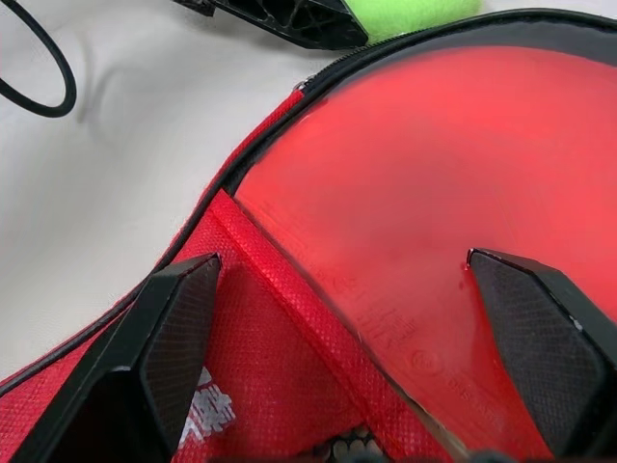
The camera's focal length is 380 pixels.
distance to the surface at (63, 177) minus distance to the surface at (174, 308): 3.0 in
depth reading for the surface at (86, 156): 6.0 in
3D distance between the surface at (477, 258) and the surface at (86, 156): 5.9 in
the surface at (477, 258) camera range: 3.9 in
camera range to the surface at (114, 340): 2.5 in
